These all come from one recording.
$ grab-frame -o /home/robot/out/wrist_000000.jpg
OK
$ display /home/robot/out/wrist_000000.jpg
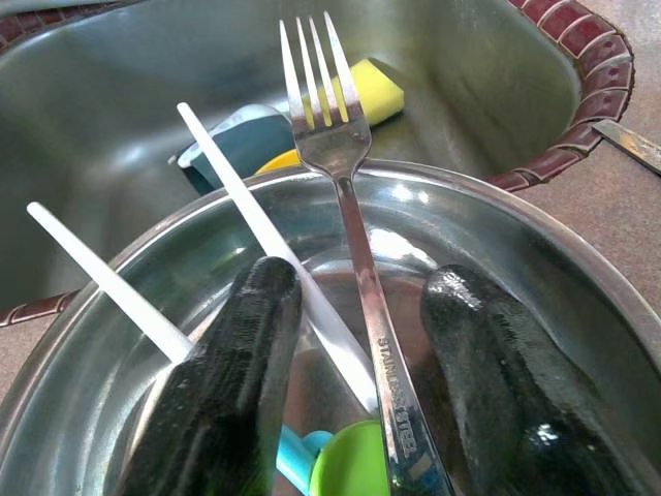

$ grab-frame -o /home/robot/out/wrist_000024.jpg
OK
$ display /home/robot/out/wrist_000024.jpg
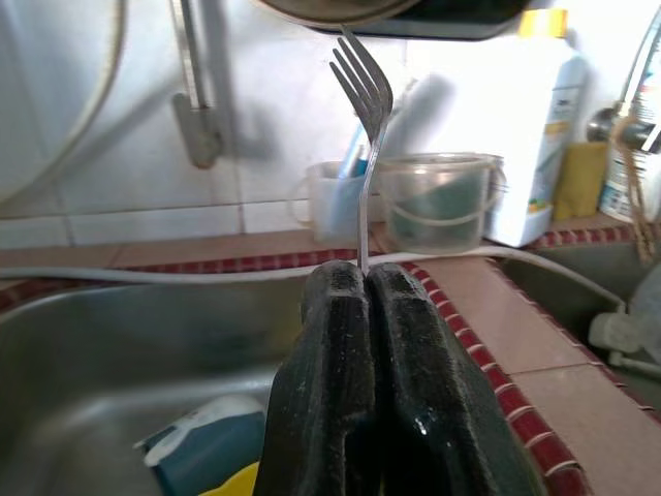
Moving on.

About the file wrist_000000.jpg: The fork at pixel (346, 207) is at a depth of 12.4 centimetres.
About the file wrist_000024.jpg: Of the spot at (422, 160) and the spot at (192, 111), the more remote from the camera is the spot at (422, 160).
